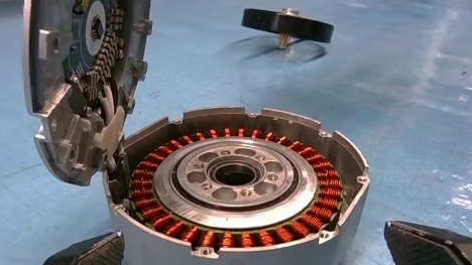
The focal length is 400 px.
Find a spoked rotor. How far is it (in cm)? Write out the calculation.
Pixel: (288, 25)
Endpoints: (247, 27), (333, 30)
Span in the image = sqrt((333 - 247)^2 + (30 - 27)^2) = 86 px
True span: about 7.1 cm
Depth = focal length * true span / span in the image = 400 * 7.1 / 86 = 33.0 cm
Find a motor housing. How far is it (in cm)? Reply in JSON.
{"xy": [237, 210], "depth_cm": 12.8}
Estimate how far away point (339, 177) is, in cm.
14.2
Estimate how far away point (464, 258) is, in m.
0.07
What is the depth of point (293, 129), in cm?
16.8
